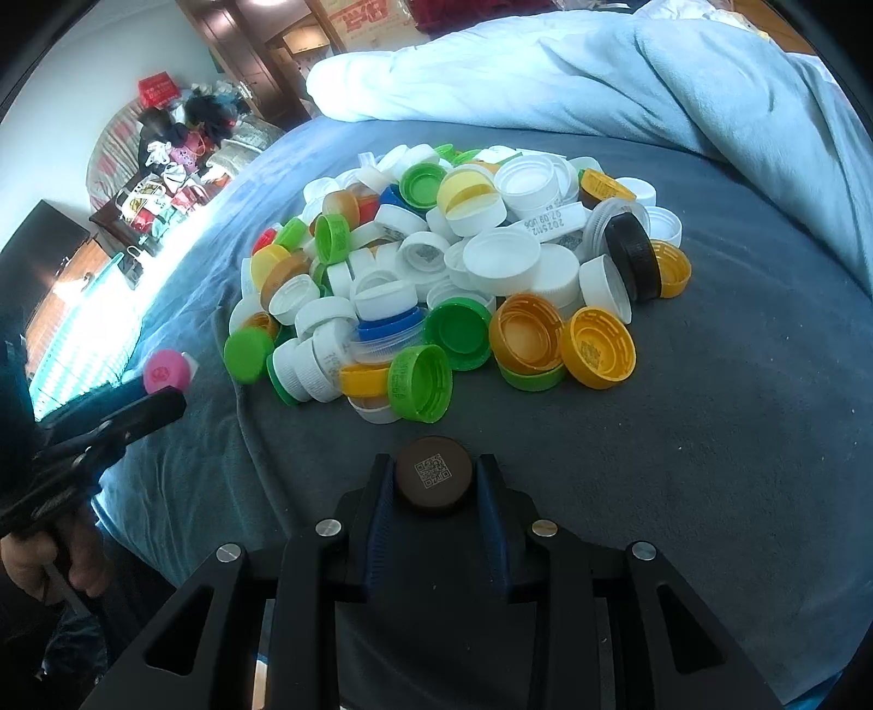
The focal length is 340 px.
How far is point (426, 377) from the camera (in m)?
0.126
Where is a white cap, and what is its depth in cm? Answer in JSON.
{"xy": [601, 284], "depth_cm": 11.0}
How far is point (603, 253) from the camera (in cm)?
12.1
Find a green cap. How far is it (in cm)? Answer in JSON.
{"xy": [456, 326], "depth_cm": 13.0}
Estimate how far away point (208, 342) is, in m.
0.234
